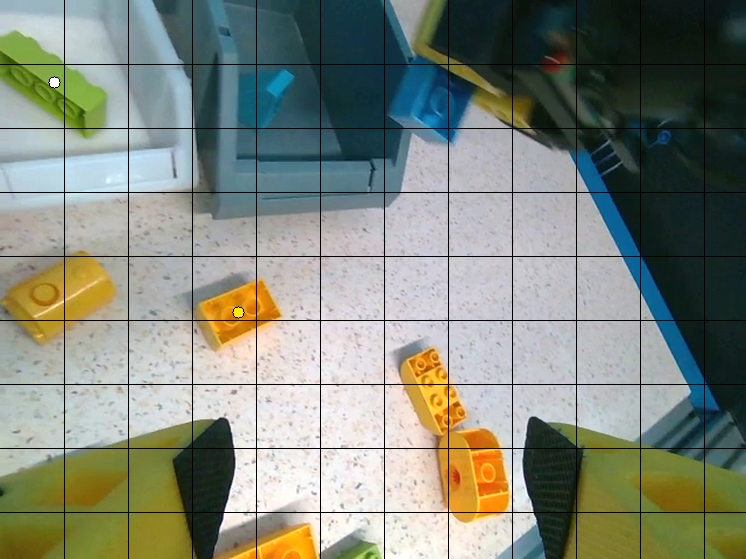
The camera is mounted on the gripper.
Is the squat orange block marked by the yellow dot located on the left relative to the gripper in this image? yes
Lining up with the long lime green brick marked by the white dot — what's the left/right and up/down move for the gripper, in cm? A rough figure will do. left by 21 cm, then up by 5 cm
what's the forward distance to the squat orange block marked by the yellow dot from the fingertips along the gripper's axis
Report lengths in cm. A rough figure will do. 19 cm
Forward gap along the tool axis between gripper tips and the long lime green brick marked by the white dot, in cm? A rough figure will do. 24 cm
